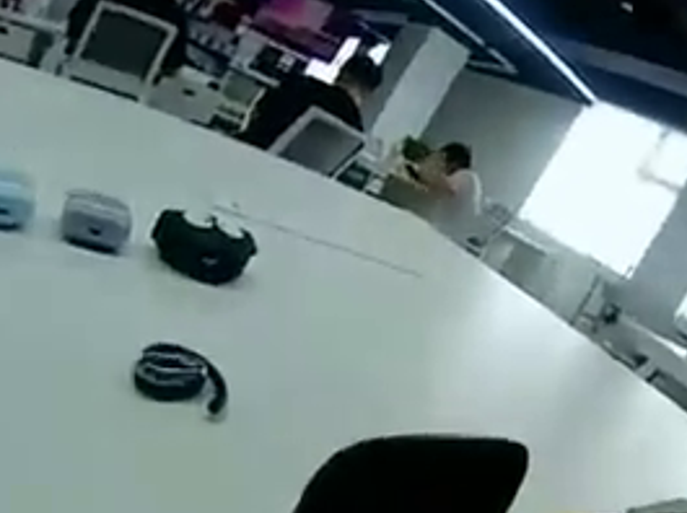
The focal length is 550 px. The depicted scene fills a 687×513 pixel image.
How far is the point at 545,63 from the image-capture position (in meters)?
5.493

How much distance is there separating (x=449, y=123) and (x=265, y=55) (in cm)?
399.9

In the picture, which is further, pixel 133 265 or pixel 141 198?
pixel 141 198

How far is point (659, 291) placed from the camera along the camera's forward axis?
173.30 inches

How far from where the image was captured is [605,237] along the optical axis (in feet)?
16.332

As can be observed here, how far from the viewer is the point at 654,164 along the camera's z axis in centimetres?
480.2

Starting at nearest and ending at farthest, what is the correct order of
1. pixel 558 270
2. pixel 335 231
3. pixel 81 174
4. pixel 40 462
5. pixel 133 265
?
pixel 40 462 → pixel 133 265 → pixel 81 174 → pixel 335 231 → pixel 558 270

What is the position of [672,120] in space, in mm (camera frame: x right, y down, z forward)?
(3180, -1513, 4673)

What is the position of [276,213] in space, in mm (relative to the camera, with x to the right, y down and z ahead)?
(-80, -51, 636)

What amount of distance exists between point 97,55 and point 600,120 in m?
5.021

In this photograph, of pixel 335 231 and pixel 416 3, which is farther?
pixel 416 3

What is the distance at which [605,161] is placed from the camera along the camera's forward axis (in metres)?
5.219

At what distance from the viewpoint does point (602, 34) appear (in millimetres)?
4221

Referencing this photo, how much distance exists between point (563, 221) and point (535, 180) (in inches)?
24.86

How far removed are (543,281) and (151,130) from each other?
478.2 cm

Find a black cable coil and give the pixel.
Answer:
(177,376)

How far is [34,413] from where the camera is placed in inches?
6.61

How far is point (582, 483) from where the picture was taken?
309 millimetres
